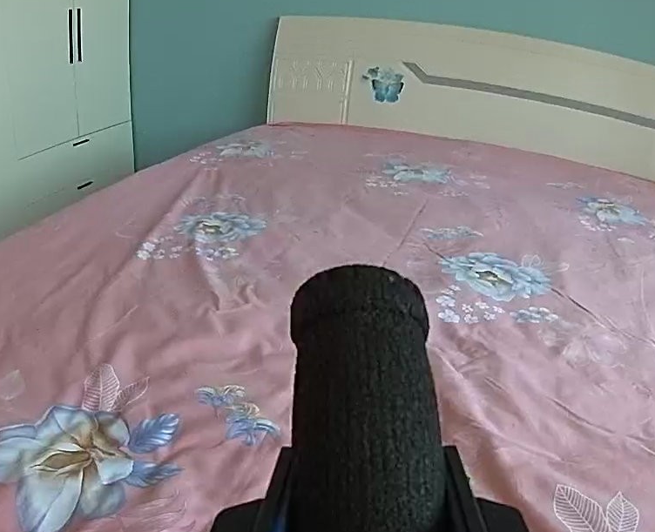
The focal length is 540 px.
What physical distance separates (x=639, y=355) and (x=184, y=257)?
862mm

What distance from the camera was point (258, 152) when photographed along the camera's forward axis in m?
1.836

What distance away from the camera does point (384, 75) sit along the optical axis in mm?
2119

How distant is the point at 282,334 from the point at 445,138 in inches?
60.27

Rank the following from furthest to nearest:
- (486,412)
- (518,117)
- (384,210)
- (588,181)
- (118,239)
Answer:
(518,117), (588,181), (384,210), (118,239), (486,412)

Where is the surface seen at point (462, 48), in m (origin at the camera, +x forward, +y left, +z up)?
(1.974, -0.521, 0.886)

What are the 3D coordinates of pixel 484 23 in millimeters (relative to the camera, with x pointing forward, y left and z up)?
(1949, -611, 1000)

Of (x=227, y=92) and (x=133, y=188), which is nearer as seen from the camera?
(x=133, y=188)

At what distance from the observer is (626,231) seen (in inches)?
52.08

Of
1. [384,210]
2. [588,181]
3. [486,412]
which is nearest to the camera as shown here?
[486,412]

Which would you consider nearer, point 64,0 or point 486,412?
point 486,412

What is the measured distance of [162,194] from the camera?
55.78 inches

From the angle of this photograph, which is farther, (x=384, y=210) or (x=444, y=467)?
(x=384, y=210)

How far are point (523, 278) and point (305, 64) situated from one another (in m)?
1.584

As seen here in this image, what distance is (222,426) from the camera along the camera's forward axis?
1.999ft

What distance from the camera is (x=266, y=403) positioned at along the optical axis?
2.132ft

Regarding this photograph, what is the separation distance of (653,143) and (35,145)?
263.5 cm

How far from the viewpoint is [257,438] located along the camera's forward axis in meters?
0.594

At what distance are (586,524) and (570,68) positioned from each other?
1856 millimetres

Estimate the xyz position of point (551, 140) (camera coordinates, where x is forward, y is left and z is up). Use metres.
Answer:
(1.957, -0.875, 0.520)

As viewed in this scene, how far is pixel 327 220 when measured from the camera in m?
1.263

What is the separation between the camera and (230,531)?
0.292 feet

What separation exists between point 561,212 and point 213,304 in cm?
103.8
